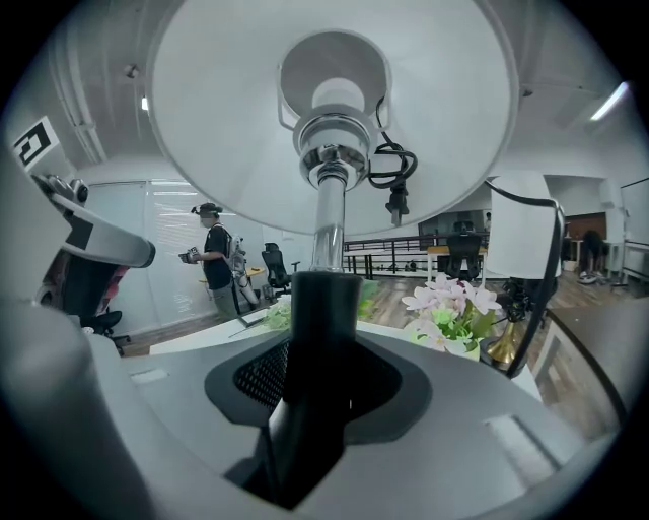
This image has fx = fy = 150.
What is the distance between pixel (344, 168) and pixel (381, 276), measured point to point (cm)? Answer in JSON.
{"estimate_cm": 398.2}
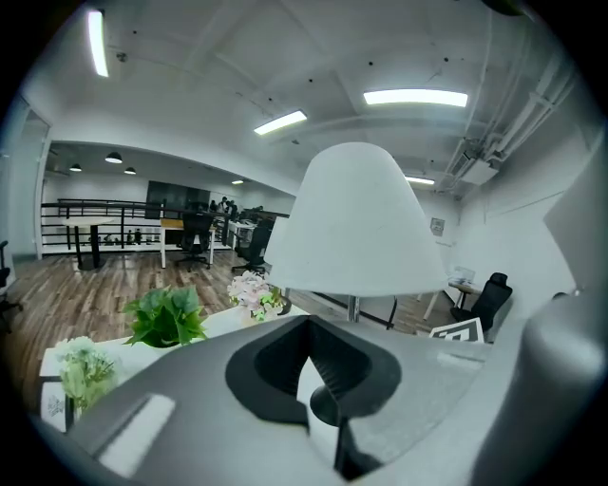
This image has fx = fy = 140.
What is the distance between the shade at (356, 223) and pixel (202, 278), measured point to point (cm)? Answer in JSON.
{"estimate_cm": 254.7}
